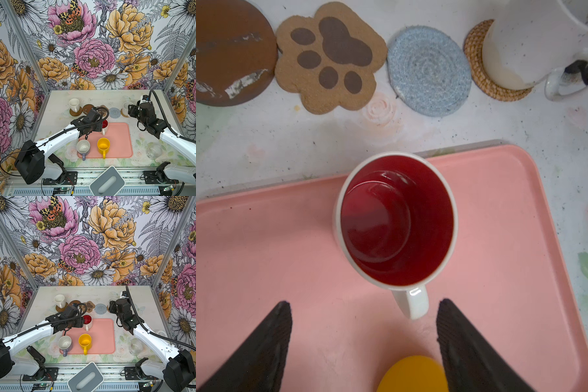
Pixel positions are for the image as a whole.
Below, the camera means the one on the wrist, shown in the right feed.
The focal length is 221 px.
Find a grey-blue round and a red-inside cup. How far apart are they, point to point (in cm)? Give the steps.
Grey-blue round: at (428, 71), depth ≈ 26.0 cm
Red-inside cup: at (395, 220), depth ≈ 22.4 cm
Offset across the image ≈ 16.5 cm
Depth offset = 26.0 − 22.4 = 3.6 cm
Straight-line distance = √(offset across the image² + depth offset²) = √(16.5² + 3.6²) = 16.9 cm
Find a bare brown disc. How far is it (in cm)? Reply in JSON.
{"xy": [212, 52], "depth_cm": 21.0}
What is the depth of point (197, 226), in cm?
19.3
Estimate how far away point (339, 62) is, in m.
0.24
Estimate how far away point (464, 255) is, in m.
0.24
